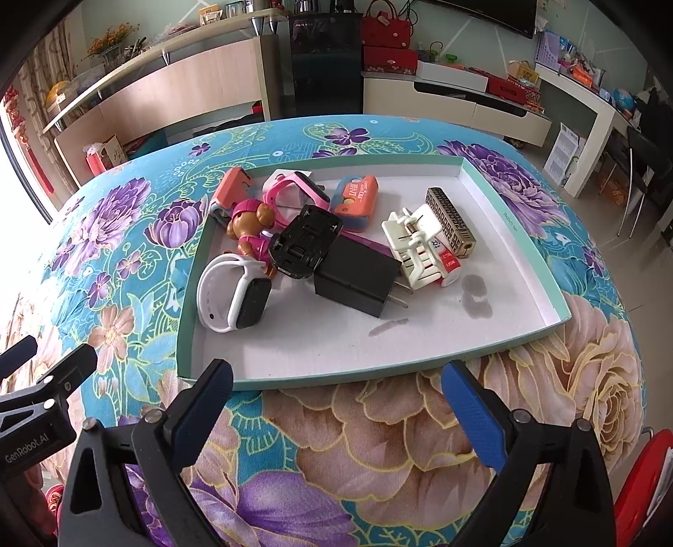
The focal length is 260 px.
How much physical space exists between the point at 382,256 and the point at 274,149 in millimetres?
264

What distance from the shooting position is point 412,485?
0.120 meters

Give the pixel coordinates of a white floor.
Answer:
(631, 270)

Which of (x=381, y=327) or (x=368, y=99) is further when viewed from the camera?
(x=368, y=99)

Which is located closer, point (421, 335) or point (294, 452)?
point (294, 452)

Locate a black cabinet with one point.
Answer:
(324,63)

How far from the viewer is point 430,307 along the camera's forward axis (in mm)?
187

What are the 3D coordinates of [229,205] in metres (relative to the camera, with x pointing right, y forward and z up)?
(-0.101, 0.222, 0.080)

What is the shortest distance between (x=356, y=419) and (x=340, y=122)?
1.395 feet

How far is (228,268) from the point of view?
0.170 meters

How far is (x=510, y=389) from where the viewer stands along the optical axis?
0.147 metres

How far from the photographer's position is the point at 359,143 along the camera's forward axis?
332 mm

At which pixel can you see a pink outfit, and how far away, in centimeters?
(248, 224), 20.1 centimeters

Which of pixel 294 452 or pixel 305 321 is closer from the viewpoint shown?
pixel 294 452

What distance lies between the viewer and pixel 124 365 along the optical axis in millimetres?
163

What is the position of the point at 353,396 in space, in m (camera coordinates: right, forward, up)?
(0.012, 0.158, -0.070)

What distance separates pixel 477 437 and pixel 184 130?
6.675 ft

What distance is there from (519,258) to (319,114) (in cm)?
127.2

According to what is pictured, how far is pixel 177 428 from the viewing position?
59 mm

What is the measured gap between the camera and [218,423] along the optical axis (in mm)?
147
